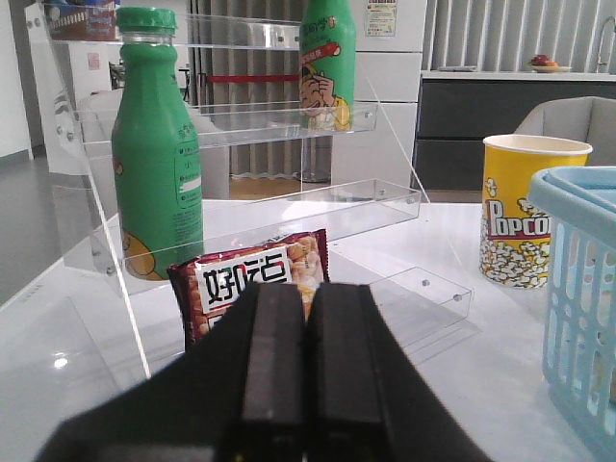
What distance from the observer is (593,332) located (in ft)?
1.089

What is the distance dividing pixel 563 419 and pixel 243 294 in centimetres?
37.8

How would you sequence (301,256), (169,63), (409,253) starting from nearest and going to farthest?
(169,63) → (301,256) → (409,253)

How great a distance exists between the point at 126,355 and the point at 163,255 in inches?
5.74

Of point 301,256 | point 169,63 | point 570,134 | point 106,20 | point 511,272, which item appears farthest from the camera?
point 570,134

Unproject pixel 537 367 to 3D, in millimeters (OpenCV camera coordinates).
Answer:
(213, 146, 443)

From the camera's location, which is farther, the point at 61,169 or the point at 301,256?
the point at 61,169

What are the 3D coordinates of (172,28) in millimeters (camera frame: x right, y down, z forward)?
(-98, -131, 343)

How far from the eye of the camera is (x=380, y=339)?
9.0 cm

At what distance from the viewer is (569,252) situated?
0.351 meters

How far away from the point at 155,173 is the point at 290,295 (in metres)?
0.275

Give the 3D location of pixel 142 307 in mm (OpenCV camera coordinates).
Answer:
(-189, 111, 539)

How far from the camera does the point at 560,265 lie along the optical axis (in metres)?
0.368

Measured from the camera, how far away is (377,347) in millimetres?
87

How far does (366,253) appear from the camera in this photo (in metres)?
0.697

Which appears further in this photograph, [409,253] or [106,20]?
[409,253]

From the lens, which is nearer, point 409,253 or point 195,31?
point 195,31

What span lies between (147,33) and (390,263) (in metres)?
0.449

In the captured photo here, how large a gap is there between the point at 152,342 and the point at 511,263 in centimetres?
42.8

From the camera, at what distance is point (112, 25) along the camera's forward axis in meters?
0.443

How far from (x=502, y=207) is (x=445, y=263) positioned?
0.431ft

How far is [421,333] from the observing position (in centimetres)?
49.4

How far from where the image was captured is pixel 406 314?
532 mm
